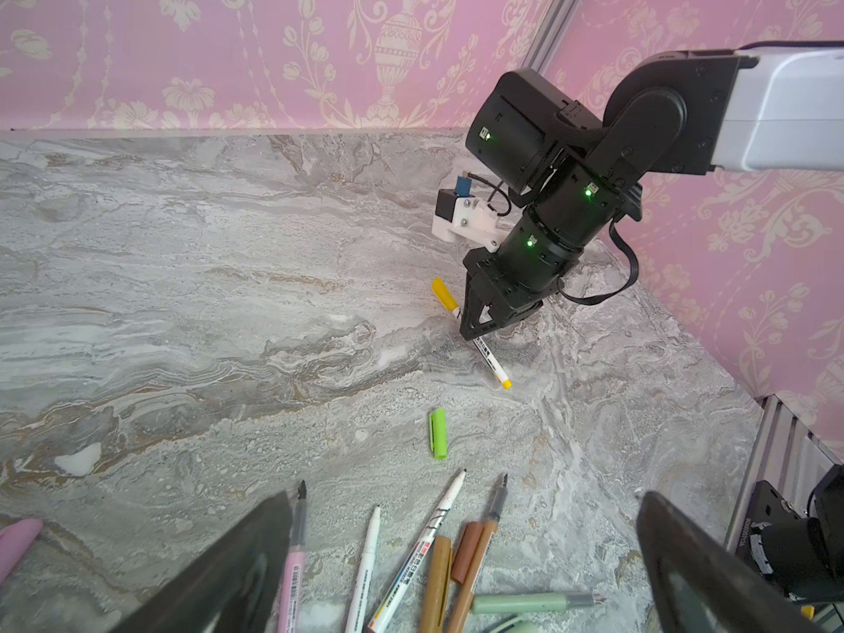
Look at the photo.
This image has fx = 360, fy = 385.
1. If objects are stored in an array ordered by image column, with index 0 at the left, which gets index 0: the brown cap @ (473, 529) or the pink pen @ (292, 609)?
the pink pen
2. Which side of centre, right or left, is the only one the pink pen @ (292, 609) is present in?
left
